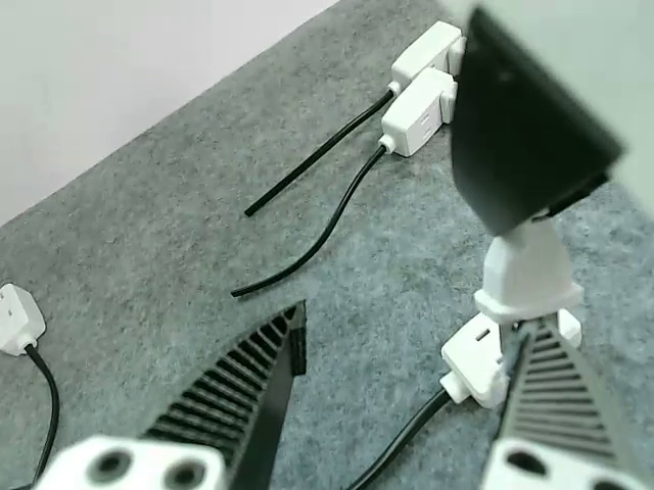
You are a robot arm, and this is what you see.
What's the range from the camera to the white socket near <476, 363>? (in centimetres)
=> 17.4
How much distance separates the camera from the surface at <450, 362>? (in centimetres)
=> 18.1
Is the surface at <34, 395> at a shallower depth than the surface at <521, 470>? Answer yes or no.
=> No.
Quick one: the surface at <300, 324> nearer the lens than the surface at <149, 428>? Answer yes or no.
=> No.
